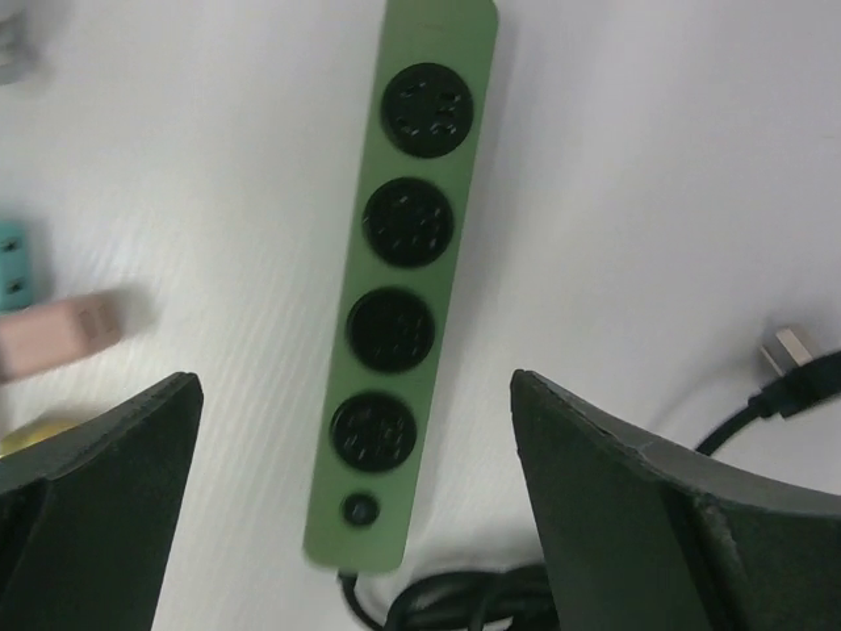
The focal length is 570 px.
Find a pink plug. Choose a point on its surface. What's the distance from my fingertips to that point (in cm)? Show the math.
Where the fingertips would meet: at (352, 381), depth ~ 15.0 cm
Pink plug: at (38, 338), depth ~ 22.7 cm
Ahead = object depth - fingertip depth = 22.7 - 15.0 = 7.7 cm
Right of the fingertips ~ -12.7 cm
Down from the fingertips ~ -0.8 cm
Distance = sqrt(ahead**2 + right**2 + down**2) = sqrt(7.7**2 + (-12.7)**2 + (-0.8)**2) = 14.9 cm
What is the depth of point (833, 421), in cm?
27.7
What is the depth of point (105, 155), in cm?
25.8
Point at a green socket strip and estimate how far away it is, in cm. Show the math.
Position in the image: (440, 32)
Edge pixels: (346, 273), (451, 291)
Size in the image = sqrt((451 - 346)**2 + (291 - 273)**2) = 107 px
Real size ~ 4.4 cm
Distance from the camera = focal length * real size / size in the image = 570 * 4.4 / 107 = 23.4 cm
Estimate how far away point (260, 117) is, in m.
0.26
